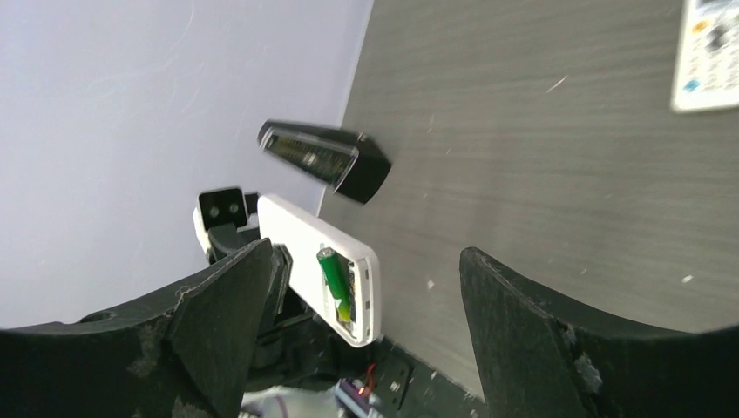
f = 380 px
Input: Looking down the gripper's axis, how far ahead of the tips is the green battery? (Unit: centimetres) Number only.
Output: 1.9
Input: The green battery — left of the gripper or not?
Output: Yes.
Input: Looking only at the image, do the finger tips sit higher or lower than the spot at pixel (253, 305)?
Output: Higher.
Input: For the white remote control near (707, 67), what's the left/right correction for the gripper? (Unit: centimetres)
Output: right 28.3
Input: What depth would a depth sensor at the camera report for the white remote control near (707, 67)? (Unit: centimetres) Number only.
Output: 31.2
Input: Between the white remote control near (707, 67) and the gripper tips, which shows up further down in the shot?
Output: The gripper tips.
